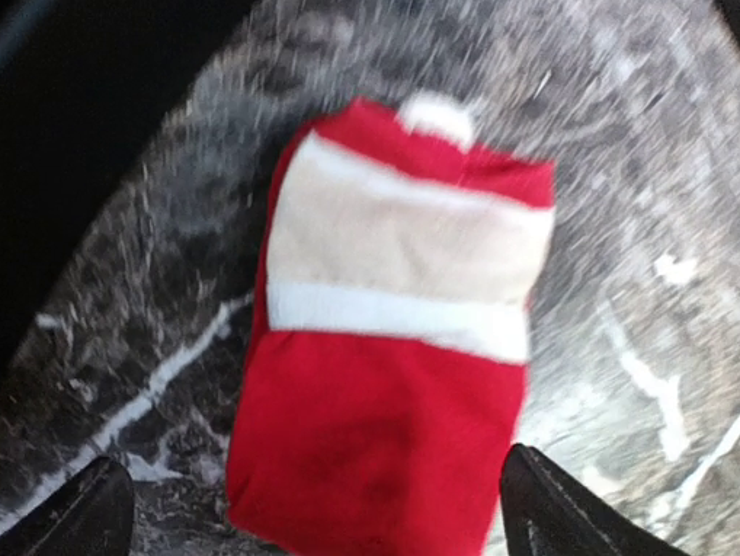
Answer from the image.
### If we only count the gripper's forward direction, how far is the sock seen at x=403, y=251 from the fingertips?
5.1 cm.

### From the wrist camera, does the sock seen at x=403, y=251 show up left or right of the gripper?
Right.

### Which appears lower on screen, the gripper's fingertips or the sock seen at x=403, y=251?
The gripper's fingertips.

